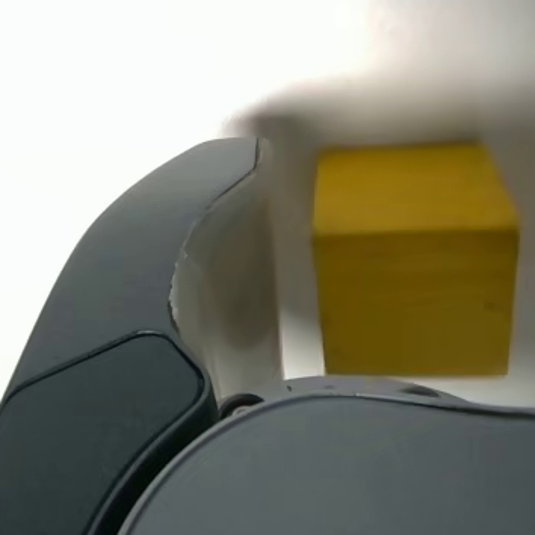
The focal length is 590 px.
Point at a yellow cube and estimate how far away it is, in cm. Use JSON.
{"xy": [414, 224], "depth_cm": 11.7}
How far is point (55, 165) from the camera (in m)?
0.16
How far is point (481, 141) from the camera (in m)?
0.14
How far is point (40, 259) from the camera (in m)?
0.18
